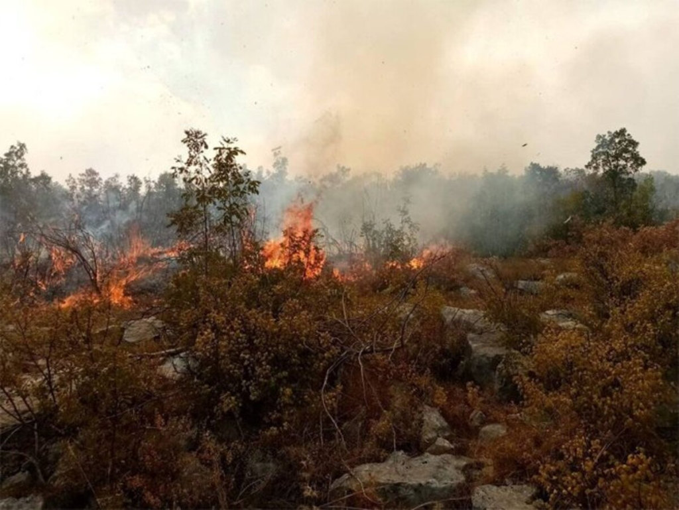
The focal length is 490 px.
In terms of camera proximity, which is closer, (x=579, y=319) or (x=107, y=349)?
(x=107, y=349)

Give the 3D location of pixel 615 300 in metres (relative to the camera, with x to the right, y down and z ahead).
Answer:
(4.07, 0.67, 7.21)

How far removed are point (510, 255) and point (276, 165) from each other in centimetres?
3640

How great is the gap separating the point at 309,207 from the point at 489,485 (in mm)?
10012

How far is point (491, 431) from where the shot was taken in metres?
6.18

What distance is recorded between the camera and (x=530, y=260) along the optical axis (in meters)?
20.9

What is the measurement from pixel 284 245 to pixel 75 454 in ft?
16.0

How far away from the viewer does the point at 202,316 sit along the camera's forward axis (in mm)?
6828

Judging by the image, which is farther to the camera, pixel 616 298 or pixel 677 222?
pixel 677 222

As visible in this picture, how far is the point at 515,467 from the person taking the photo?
207 inches

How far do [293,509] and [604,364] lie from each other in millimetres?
3596

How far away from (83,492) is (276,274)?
12.8 ft

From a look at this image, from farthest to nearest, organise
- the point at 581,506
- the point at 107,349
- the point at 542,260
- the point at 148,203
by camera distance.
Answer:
the point at 148,203 → the point at 542,260 → the point at 107,349 → the point at 581,506

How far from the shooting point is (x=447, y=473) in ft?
17.6

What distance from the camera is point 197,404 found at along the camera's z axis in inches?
249

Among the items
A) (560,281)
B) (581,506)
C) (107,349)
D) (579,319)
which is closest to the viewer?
(581,506)

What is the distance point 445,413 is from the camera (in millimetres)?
6789

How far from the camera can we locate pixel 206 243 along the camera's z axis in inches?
365

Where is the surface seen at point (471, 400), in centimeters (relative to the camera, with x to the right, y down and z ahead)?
(186, 206, 691)

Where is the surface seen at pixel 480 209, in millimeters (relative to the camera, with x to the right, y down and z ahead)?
(8818, -2863, 30547)

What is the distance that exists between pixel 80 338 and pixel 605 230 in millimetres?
11663

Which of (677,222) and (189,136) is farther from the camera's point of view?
(677,222)

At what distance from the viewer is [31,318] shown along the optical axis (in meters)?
5.75
